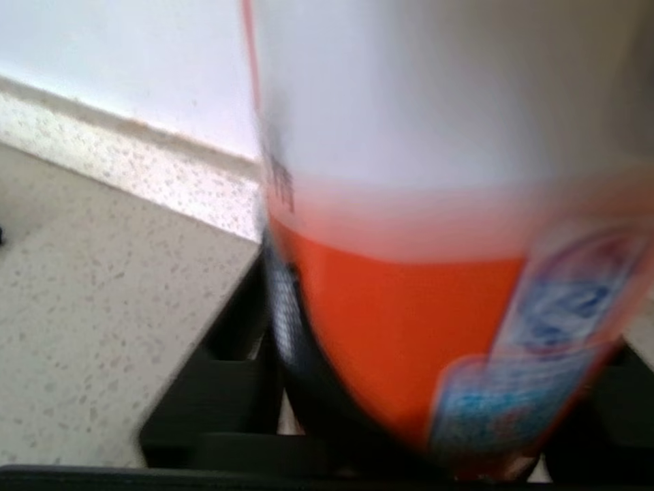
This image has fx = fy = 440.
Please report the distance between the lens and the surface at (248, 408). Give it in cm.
7.4 centimetres
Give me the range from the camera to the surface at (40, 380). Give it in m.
0.186 metres
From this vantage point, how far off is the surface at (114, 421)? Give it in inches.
6.9 inches
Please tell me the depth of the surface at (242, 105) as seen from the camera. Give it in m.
0.216 metres
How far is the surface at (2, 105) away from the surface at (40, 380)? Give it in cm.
19.2 centimetres
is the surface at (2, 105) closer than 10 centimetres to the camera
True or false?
False
